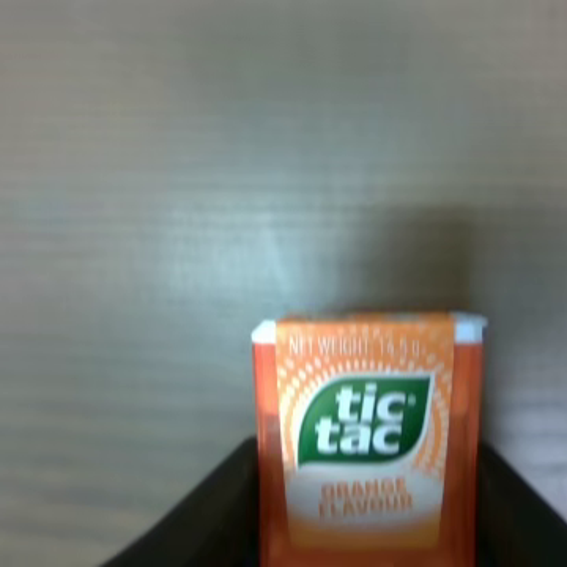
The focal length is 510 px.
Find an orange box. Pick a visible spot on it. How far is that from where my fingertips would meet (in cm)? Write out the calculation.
Where the fingertips would meet: pixel (358, 473), depth ≈ 9.6 cm
Orange box: pixel (370, 377), depth ≈ 8.1 cm
Ahead = object depth - fingertip depth = 8.1 - 9.6 = -1.5 cm
Right of the fingertips ≈ 0.2 cm
Down from the fingertips ≈ -2.1 cm
Distance = √(ahead² + right² + down²) = √((-1.5)² + 0.2² + (-2.1)²) = 2.6 cm
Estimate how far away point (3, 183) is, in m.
0.138
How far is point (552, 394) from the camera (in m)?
0.132
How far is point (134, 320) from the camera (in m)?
0.137
